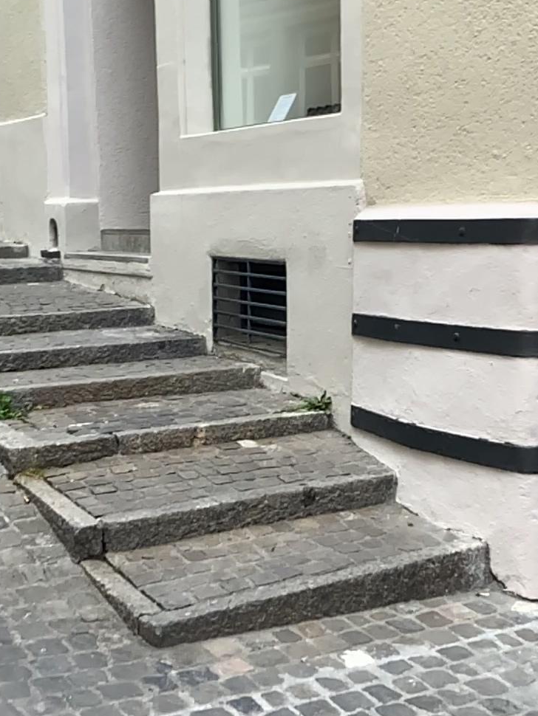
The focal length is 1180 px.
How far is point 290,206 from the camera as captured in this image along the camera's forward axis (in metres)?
4.88

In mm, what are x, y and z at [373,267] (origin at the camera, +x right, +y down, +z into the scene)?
(375, -326, 4220)

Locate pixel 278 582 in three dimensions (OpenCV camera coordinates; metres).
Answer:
(0.03, 0.67, 3.50)

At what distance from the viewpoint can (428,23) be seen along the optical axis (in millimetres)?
4071

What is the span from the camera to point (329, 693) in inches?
117

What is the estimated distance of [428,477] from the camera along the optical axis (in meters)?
3.96

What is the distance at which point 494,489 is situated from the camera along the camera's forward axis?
12.3 ft

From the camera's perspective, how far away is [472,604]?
11.7 ft

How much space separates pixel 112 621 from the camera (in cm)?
328

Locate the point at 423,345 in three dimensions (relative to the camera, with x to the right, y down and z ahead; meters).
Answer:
(0.52, -0.04, 3.99)

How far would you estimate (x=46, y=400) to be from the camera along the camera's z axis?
470 centimetres

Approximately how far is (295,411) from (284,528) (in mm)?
968

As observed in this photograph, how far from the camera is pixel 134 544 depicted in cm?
367
